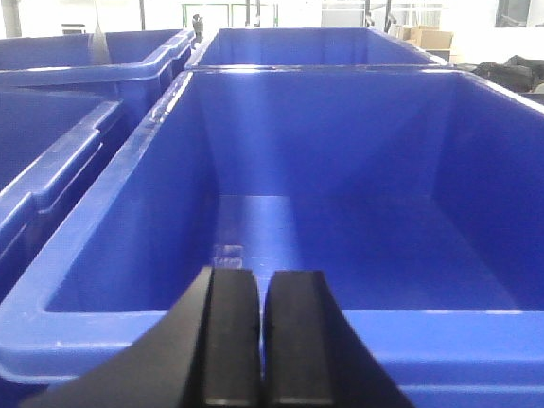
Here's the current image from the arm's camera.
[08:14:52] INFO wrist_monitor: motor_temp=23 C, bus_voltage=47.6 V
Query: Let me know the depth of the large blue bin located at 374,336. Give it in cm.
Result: 15.3
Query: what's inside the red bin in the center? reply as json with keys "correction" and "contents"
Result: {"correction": "the center bin is blue, not red", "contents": "nothing, it looks empty"}
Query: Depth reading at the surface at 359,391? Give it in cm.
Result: 7.4
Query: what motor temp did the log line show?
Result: 23 c
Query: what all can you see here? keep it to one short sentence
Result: several blue bins, a pair of dark gripper fingers, and some blurry stuff in the background including a dark pile and a tan boxy thing.
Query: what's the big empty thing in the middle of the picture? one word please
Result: bin
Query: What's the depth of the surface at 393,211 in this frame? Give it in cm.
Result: 59.1
